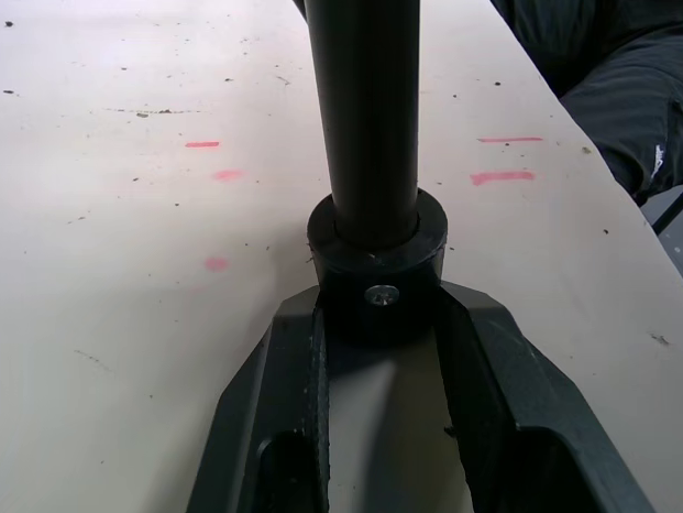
The z-distance from the camera to the point at <344, 390> is 9 cm.
The z-distance from the camera to the point at <661, 446> is 9 cm.
The z-distance from the camera to the point at <538, 111> is 17 cm.
The z-distance from the camera to the point at <625, 429> is 9 cm.
